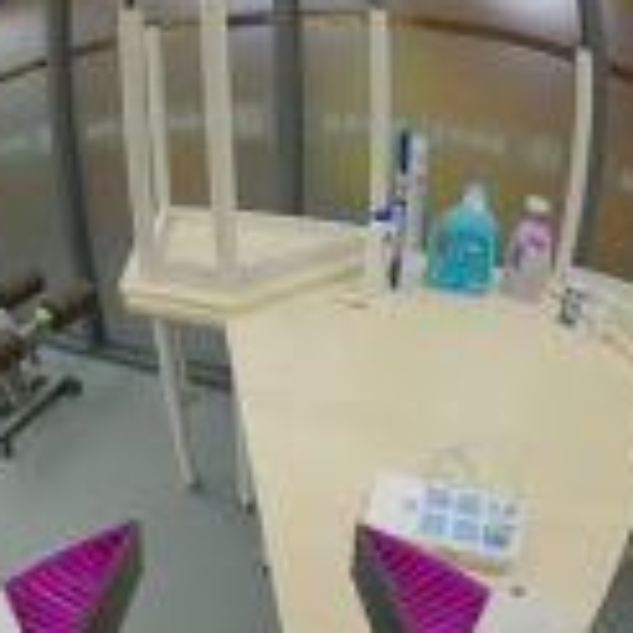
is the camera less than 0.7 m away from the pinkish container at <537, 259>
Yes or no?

no

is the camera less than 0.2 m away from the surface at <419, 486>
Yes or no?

no

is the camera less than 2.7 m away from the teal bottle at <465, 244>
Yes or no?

yes

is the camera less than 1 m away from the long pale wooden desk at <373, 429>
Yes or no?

yes

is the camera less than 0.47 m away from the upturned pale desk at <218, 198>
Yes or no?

no

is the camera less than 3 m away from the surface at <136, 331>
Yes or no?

yes

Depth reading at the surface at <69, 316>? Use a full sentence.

The distance between the lens and the surface at <69, 316> is 1.52 m.

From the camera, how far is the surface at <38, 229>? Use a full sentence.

The surface at <38, 229> appears at a camera distance of 1.84 m.

